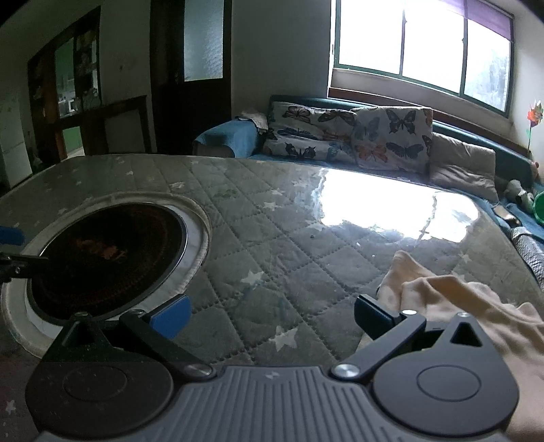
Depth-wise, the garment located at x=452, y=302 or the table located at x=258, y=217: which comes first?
The garment.

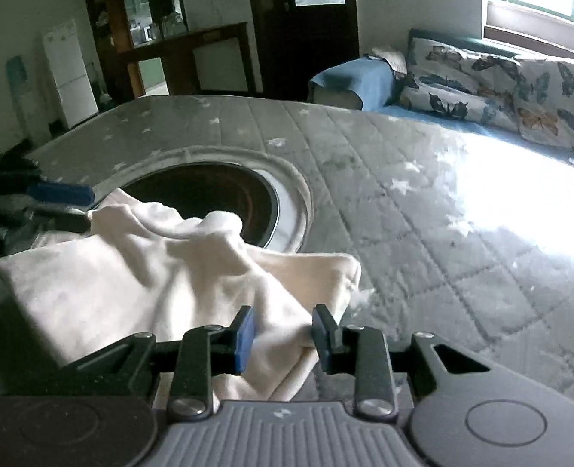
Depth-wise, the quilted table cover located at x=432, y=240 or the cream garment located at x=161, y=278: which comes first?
The cream garment.

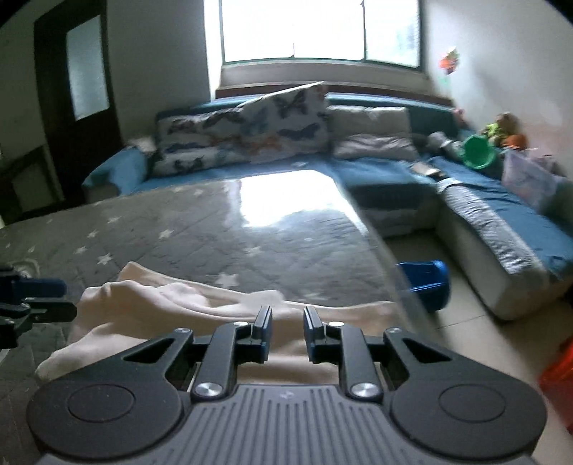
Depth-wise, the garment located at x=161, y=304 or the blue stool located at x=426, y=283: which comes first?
The garment.

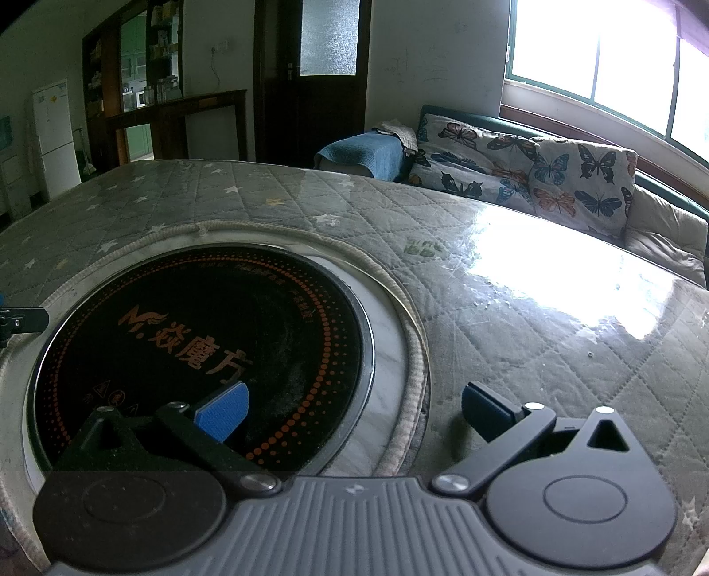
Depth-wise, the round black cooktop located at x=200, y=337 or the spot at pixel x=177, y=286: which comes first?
The round black cooktop located at x=200, y=337.

